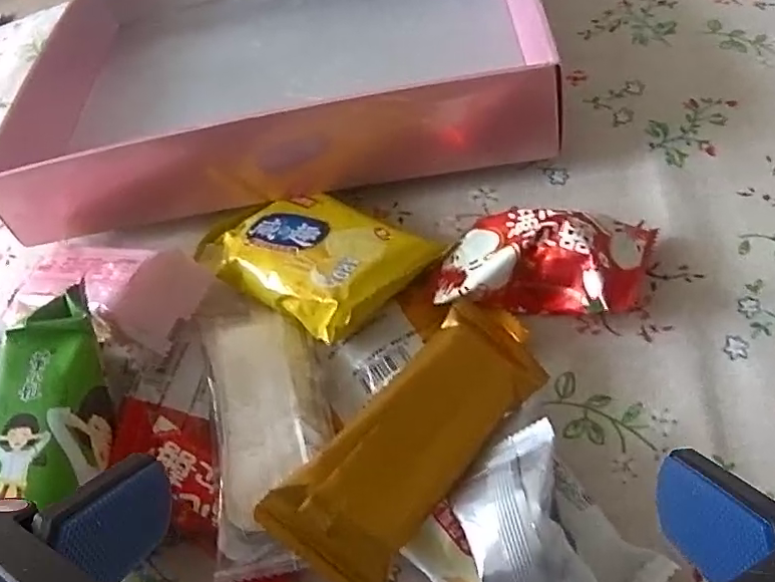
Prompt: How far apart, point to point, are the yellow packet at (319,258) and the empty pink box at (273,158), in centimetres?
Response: 5.0 centimetres

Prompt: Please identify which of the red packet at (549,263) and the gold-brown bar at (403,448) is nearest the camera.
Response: the gold-brown bar

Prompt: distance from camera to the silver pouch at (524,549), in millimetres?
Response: 191 millimetres

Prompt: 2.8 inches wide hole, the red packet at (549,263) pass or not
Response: yes

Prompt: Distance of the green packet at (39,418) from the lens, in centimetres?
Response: 20.4 centimetres

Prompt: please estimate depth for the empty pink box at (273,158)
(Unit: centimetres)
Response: 28.8 centimetres

